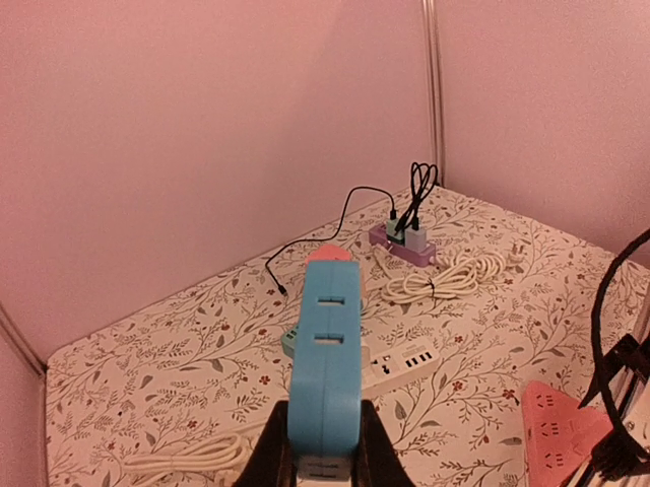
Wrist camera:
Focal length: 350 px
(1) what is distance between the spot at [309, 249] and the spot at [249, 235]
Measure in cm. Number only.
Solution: 13.8
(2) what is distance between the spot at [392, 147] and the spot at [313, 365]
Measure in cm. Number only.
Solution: 89.8
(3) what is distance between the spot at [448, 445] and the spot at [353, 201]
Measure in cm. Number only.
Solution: 65.4
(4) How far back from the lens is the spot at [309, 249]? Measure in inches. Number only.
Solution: 30.8
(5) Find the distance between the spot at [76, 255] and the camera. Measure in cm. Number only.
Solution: 54.9
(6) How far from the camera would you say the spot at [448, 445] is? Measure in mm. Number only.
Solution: 348
